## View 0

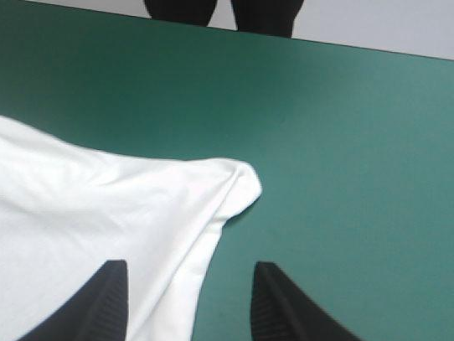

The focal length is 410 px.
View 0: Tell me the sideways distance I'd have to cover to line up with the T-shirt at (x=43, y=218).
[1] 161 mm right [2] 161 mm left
2

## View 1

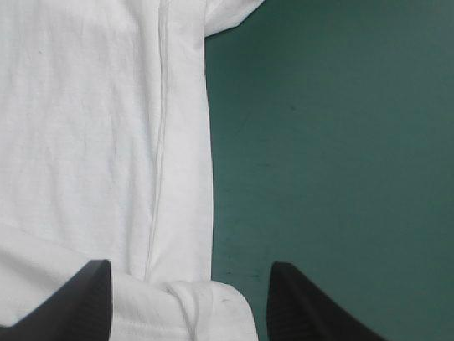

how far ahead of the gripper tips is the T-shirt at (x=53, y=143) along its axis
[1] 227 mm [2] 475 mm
1

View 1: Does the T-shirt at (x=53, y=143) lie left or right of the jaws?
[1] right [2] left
2

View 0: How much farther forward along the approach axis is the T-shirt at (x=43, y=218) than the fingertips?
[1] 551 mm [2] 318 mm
2

